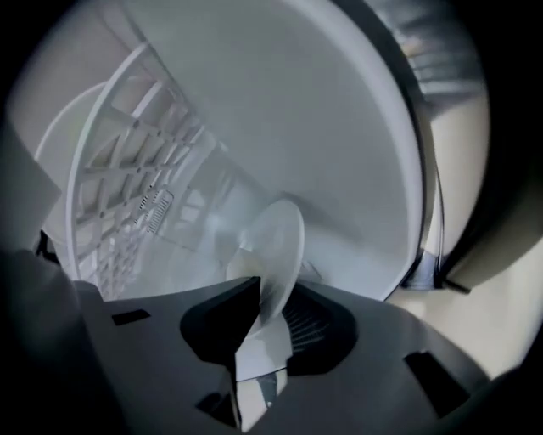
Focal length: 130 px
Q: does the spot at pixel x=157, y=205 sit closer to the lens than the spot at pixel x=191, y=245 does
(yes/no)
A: yes
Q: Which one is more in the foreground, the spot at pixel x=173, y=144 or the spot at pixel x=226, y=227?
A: the spot at pixel x=173, y=144
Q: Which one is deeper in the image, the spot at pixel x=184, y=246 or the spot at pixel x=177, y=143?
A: the spot at pixel x=184, y=246
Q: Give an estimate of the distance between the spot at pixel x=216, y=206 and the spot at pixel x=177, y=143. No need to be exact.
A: 12 cm
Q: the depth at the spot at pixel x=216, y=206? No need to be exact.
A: 21 cm
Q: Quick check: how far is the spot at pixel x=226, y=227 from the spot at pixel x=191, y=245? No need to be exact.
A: 8 cm
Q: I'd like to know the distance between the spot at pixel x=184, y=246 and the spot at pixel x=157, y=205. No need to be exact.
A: 9 cm
